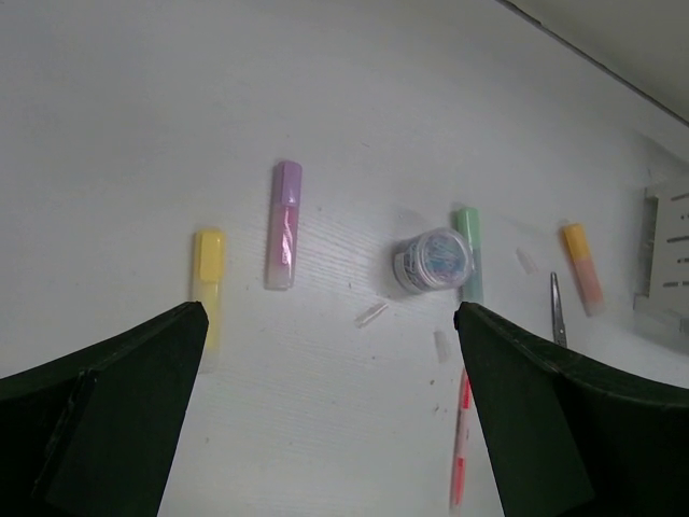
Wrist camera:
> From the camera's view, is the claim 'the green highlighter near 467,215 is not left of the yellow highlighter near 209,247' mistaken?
no
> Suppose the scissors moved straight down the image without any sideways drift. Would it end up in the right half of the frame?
yes
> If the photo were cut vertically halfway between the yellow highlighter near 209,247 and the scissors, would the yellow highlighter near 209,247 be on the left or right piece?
left
